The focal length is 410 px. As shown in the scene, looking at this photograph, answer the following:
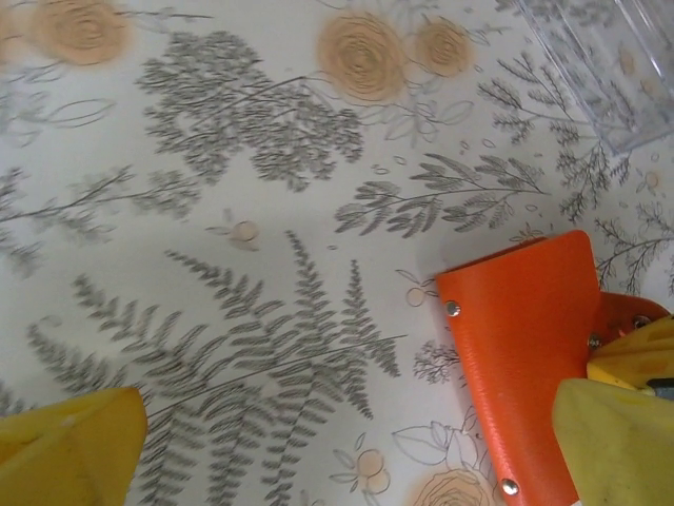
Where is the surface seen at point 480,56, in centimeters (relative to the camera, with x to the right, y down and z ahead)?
(6.8, -9.5, 19.6)

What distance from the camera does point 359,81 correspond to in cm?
17.4

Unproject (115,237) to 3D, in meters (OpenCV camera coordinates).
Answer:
(-0.076, -0.005, 0.138)

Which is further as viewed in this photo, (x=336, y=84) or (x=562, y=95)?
(x=562, y=95)

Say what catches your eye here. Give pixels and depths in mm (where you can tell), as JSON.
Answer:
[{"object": "clear plastic box", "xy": [606, 69]}, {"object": "flowered tablecloth", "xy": [243, 265], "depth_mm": 150}, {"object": "orange card holder", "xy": [521, 349], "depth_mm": 166}]

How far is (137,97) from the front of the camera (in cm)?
14.6

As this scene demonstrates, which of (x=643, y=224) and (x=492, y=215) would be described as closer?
(x=492, y=215)

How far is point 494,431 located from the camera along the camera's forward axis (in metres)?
0.16

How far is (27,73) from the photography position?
5.34 inches

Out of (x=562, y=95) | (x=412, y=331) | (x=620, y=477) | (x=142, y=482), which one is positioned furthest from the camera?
(x=562, y=95)

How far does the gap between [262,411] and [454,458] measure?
82mm

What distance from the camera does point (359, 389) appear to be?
0.16m

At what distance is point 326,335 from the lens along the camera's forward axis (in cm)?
15.7

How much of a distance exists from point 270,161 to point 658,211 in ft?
0.69

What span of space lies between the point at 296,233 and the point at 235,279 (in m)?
0.03

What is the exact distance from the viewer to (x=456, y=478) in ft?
0.55

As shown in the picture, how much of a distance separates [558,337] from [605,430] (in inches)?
4.10

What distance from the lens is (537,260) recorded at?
171 millimetres
